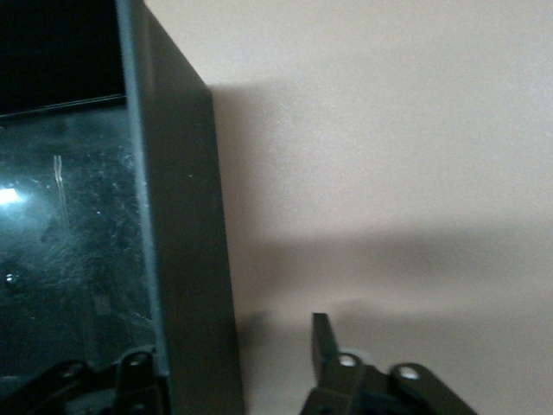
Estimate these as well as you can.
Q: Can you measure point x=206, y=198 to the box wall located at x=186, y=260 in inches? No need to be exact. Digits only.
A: 2
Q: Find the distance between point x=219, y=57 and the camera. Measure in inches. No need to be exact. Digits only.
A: 8
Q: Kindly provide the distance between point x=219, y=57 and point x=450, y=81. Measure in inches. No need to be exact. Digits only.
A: 5
